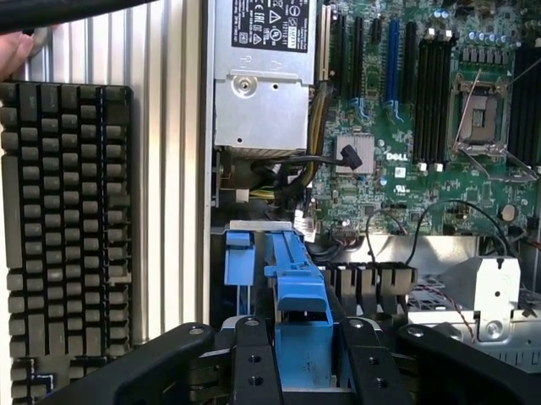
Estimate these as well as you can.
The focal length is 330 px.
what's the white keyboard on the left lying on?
the keyboard is black, not white; it's on a ridged surface
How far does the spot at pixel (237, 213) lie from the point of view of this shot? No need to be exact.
11 inches.
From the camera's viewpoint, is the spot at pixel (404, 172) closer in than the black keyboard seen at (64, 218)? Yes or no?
no
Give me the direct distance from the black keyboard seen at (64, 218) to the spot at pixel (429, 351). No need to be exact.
Around 14 inches, point to point.
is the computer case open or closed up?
open, with the insides showing
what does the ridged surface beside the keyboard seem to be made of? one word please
metal
